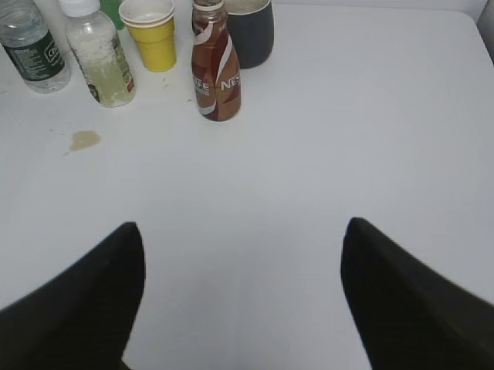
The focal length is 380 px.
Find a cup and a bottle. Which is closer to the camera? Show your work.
Cup: pixel (157, 11), depth ≈ 52.5 cm
Bottle: pixel (26, 38), depth ≈ 45.5 cm
Compare the depths: 45.5 < 52.5
Closer: bottle
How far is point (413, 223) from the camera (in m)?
0.380
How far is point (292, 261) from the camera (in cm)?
35.9
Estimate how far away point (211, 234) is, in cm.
37.9
